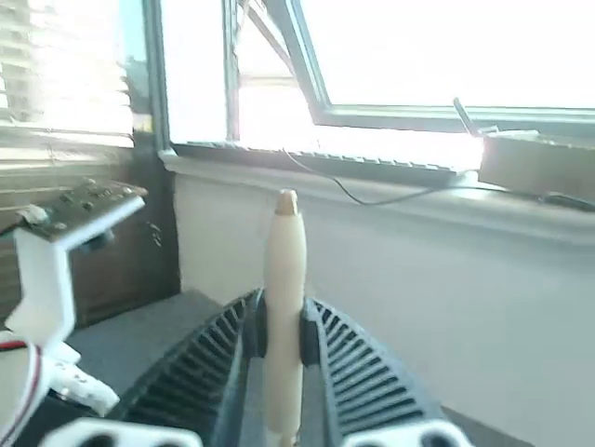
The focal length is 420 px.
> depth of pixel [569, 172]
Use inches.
14.7 in
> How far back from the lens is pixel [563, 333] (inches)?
17.4 in
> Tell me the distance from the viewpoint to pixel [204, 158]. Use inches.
24.0 in
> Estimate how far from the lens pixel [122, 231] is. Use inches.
27.6 in
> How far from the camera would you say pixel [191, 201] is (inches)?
27.5 in
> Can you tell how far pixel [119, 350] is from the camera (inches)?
24.8 in
